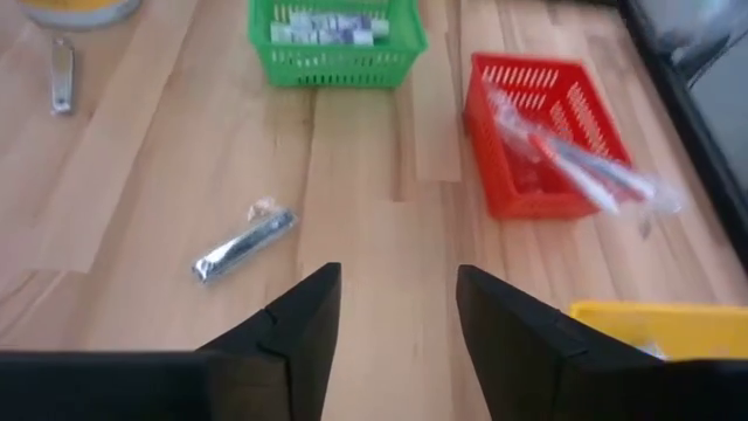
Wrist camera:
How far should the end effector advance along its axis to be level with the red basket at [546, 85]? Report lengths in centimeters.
around 29.0 centimeters
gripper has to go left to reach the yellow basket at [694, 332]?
no
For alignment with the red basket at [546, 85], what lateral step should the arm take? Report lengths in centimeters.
right by 15.8 centimeters
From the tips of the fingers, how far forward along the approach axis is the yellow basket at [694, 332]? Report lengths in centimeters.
around 12.0 centimeters
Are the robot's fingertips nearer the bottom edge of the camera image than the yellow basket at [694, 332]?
no
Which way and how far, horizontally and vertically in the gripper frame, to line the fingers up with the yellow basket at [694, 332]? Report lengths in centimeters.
right by 21.4 centimeters and down by 11.4 centimeters
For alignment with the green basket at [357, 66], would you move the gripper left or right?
left
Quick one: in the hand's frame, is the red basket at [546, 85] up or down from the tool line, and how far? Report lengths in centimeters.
up by 4.2 centimeters
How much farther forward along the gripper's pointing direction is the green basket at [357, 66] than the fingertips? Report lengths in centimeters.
around 27.0 centimeters
